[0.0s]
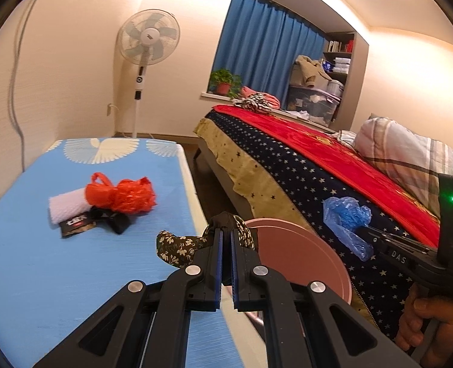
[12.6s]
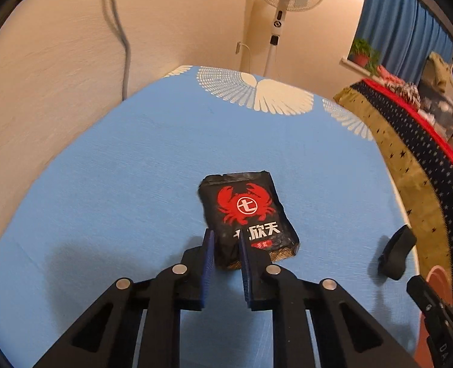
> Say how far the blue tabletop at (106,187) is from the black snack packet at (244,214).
roughly 12.7 centimeters
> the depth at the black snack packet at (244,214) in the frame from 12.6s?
Around 14.5 centimeters.
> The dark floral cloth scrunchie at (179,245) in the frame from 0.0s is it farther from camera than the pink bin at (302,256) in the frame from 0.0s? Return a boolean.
False
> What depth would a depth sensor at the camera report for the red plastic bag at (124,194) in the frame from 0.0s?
The camera is 23.1 centimeters from the red plastic bag at (124,194) in the frame from 0.0s.
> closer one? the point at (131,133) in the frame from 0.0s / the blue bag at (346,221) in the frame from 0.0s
The blue bag at (346,221) in the frame from 0.0s, by the look of it.
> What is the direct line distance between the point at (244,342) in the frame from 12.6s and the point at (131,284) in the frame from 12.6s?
About 8.2 centimeters.
